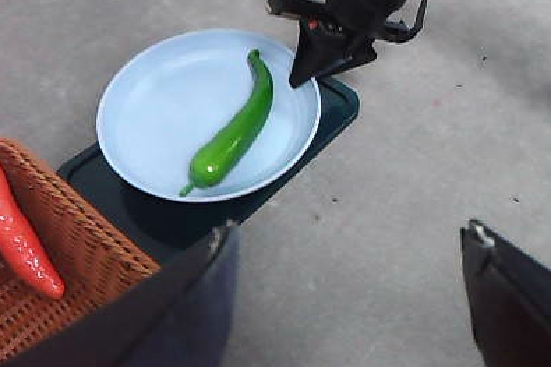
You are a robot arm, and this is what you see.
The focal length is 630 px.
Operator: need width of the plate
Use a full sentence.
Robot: Width-wise, the plate comes in at 20.3 centimeters.
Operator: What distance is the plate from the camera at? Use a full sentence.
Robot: In this image, the depth of the plate is roughly 63.9 centimeters.
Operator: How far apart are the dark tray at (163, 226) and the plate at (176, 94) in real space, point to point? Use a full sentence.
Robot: From the dark tray at (163, 226) to the plate at (176, 94) it is 15.2 centimeters.
